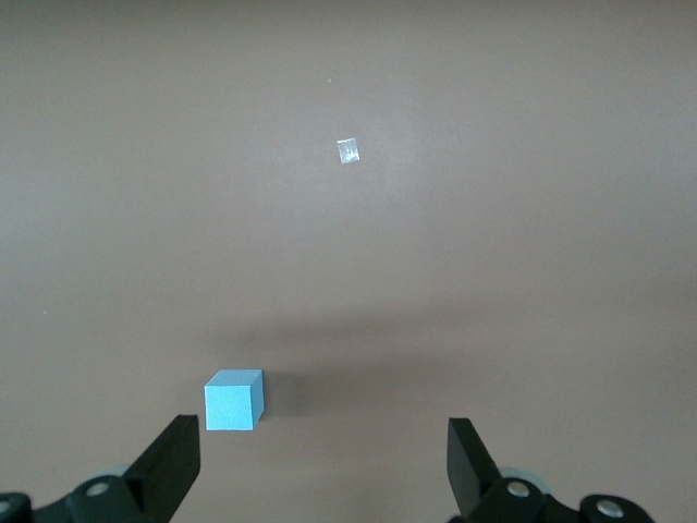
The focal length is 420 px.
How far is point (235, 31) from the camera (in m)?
0.53
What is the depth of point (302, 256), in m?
0.57
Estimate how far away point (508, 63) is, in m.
0.53
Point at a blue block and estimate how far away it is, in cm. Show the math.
Location: (233, 392)
Edge pixels: (234, 369), (234, 429)
Size in the image = 429 - 369 = 60 px
Real size: about 7.9 cm
Depth = focal length * real size / size in the image = 420 * 7.9 / 60 = 55.3 cm
